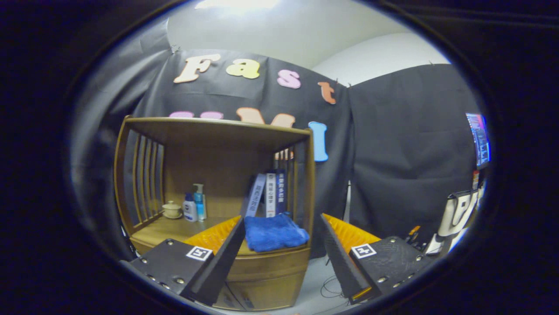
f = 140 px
1. Which is nearest the camera out of the surface at (346, 241) and the wooden cabinet at pixel (218, 175)?
the surface at (346, 241)
2. Which is nearest the camera out of the surface at (247, 203) and the surface at (369, 195)?
the surface at (247, 203)
3. Which is nearest the camera out of the surface at (270, 156) and the surface at (270, 215)?
the surface at (270, 215)
4. Which is nearest the camera out of the surface at (209, 211) and the surface at (317, 154)?
the surface at (209, 211)
5. how far is the surface at (270, 156) from the wooden cabinet at pixel (218, 175) in real life
Report lengths in mm.
approx. 267 mm
6. The surface at (369, 195) and the surface at (270, 215): distance in mm?
approx. 795 mm
